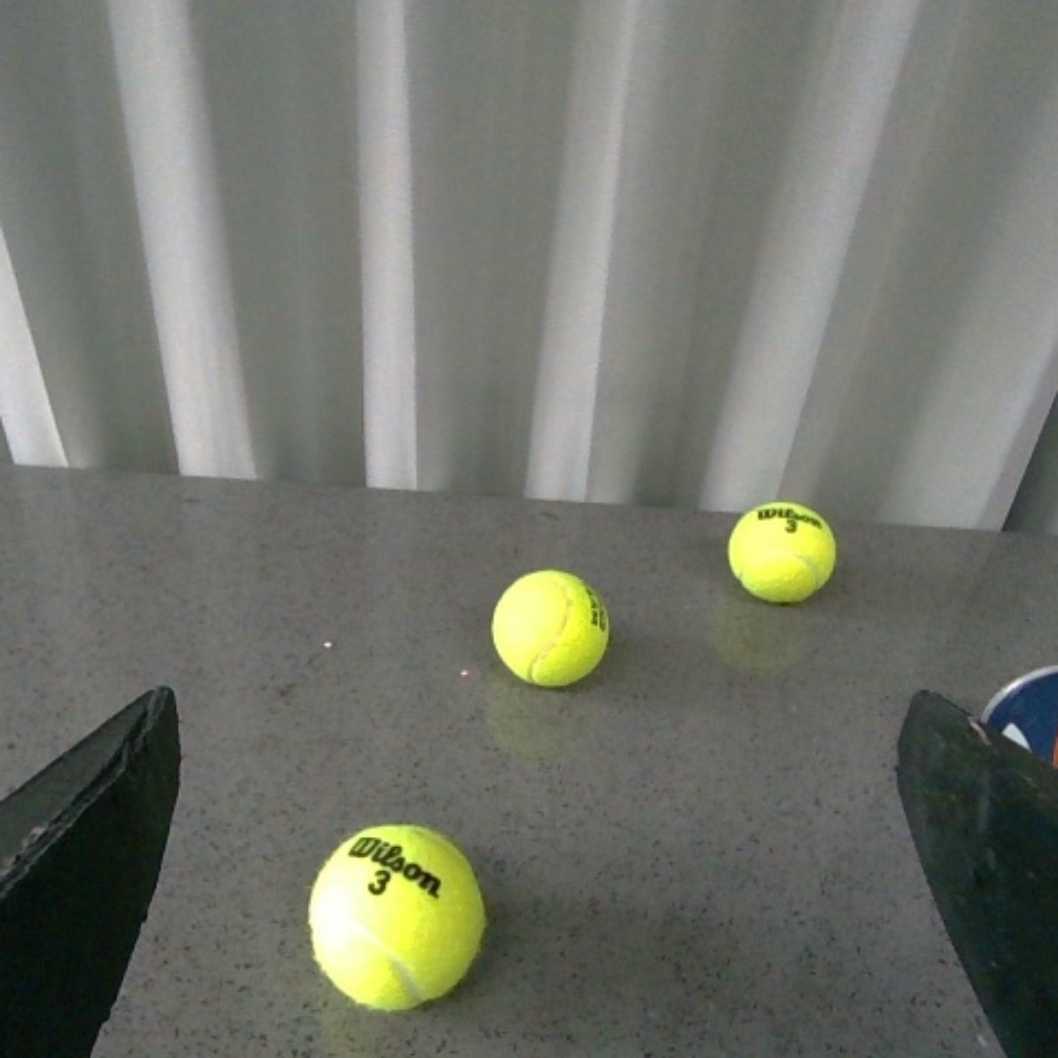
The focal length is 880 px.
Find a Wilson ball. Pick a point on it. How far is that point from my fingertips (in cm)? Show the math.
Where the fingertips would meet: pixel (528, 727), depth: about 10.2 cm
Wilson ball: pixel (397, 913), depth: about 31.9 cm
Forward = object depth - fingertip depth = 31.9 - 10.2 = 21.7 cm
Right of the fingertips: about -2.8 cm
Down from the fingertips: about 11.4 cm
Straight-line distance = sqrt(forward^2 + right^2 + down^2) = sqrt(21.7^2 + (-2.8)^2 + 11.4^2) = 24.7 cm
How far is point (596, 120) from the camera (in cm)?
56.5
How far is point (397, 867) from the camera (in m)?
0.328
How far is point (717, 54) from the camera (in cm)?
54.9
